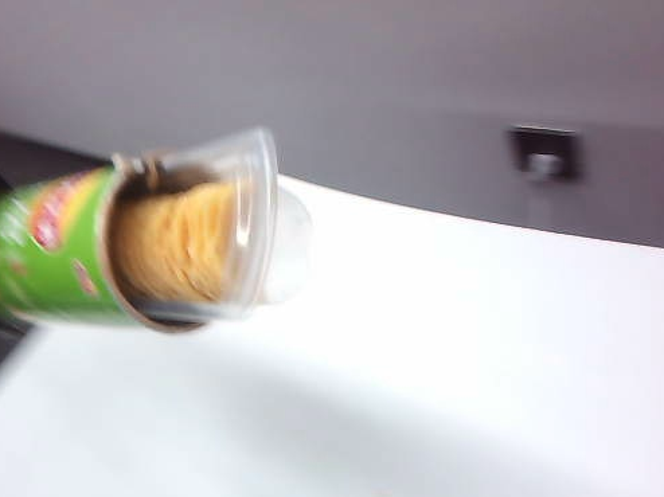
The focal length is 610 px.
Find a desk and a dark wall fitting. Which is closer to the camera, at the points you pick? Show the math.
Desk: pixel (444, 403), depth: about 39.0 cm
Dark wall fitting: pixel (545, 151), depth: about 87.0 cm
Compare the depths: 39.0 < 87.0
Answer: desk
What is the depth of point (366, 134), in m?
1.123
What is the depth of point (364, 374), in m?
0.432
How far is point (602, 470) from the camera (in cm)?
32.6
